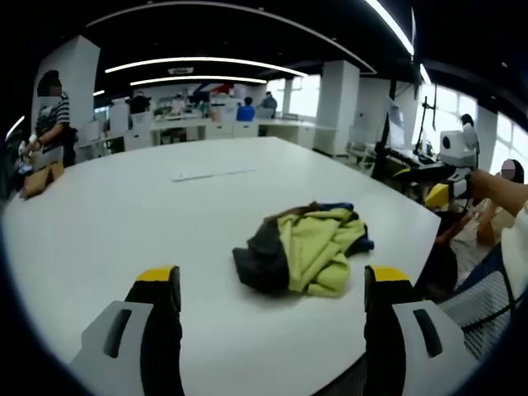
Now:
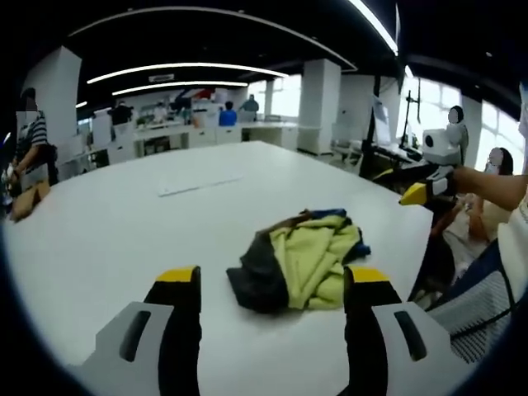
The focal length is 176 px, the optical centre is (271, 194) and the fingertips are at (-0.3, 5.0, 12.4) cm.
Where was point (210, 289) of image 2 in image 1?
[215, 267]
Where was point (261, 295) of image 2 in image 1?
[264, 273]
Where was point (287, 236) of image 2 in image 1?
[294, 223]
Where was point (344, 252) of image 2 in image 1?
[348, 243]
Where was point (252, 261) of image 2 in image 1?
[258, 243]
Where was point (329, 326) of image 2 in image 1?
[328, 312]
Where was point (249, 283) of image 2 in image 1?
[254, 262]
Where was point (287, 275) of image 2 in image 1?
[290, 259]
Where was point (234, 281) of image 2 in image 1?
[239, 260]
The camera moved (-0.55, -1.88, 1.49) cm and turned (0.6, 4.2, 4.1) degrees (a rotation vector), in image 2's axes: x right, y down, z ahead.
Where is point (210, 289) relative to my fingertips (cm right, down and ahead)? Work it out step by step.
Same point in image 1: (215, 267)
Lens distortion: too large to triangulate
Depth by eye ≈ 21.5 cm
Right of the camera ≈ -8.7 cm
Down from the camera ≈ 13.7 cm
From the fingertips = (right, down, depth) - fingertips = (-8.7, 13.7, 21.5) - (-0.3, 5.0, 12.4) = (-8.4, 8.7, 9.1) cm
If I closed now, would that point be between the fingertips? no
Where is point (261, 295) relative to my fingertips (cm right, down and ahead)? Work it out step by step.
Same point in image 1: (264, 273)
Lens distortion: too large to triangulate
Depth by eye ≈ 17.8 cm
Right of the camera ≈ -1.1 cm
Down from the camera ≈ 11.7 cm
From the fingertips = (right, down, depth) - fingertips = (-1.1, 11.7, 17.8) - (-0.3, 5.0, 12.4) = (-0.8, 6.7, 5.4) cm
If I closed now, would that point be between the fingertips? no
